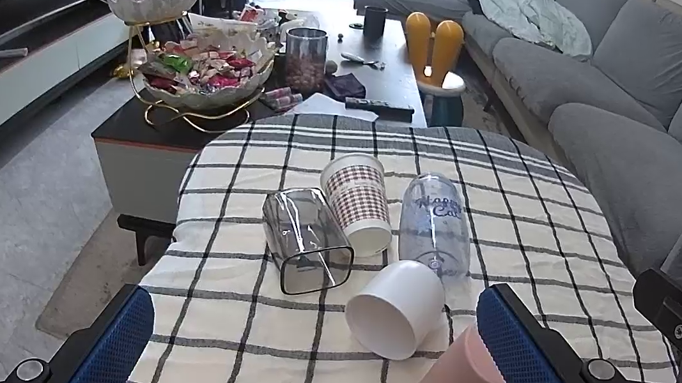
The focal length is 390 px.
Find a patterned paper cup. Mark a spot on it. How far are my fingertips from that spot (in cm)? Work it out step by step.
Where the fingertips would meet: pixel (314, 278), depth: about 13.1 cm
Patterned paper cup: pixel (353, 179), depth: about 41.0 cm
Ahead = object depth - fingertip depth = 41.0 - 13.1 = 27.9 cm
Right of the fingertips: about 4.0 cm
Down from the fingertips: about -3.2 cm
Straight-line distance = sqrt(ahead^2 + right^2 + down^2) = sqrt(27.9^2 + 4.0^2 + (-3.2)^2) = 28.4 cm
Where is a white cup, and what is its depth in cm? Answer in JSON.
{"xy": [399, 306], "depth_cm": 27.6}
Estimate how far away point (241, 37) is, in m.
0.878
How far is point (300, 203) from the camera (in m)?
0.380
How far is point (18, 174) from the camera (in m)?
1.246
